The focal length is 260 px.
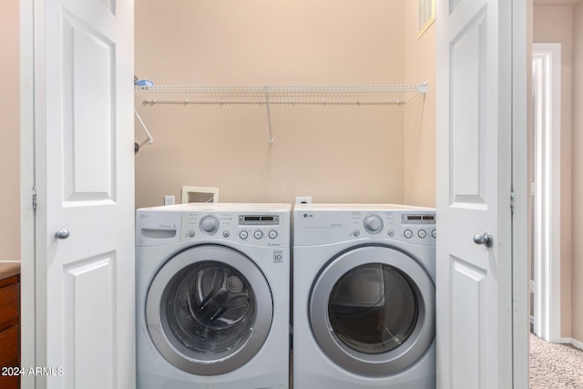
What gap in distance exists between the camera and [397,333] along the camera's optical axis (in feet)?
3.93

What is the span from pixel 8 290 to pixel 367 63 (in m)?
2.32

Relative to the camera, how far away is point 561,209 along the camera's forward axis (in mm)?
1216

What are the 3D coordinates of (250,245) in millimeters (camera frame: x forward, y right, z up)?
(1177, -190, -233)

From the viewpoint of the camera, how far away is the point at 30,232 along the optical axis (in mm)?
772

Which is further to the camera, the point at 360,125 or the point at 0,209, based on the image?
the point at 360,125

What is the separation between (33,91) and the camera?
775 mm

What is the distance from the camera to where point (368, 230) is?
1.18m

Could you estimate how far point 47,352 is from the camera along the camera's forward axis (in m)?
0.78

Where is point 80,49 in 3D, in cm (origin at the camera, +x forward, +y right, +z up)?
(88, -72, 50)

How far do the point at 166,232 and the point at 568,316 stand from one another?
2006 millimetres

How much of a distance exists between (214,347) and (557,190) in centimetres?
173

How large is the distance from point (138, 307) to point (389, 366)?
3.76 feet

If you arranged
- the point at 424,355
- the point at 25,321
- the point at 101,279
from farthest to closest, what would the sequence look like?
the point at 424,355, the point at 101,279, the point at 25,321

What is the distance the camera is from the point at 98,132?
3.15 feet

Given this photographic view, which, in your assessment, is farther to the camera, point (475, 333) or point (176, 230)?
point (176, 230)

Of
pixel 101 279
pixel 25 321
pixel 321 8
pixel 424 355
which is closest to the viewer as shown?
pixel 25 321

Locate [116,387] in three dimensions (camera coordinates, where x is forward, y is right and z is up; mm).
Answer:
(1030, -702, -773)

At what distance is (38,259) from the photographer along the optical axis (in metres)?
0.78

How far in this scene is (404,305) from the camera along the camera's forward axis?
1.21m

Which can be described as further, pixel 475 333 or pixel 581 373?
pixel 581 373

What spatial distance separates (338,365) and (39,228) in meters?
1.23

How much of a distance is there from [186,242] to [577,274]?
192 centimetres
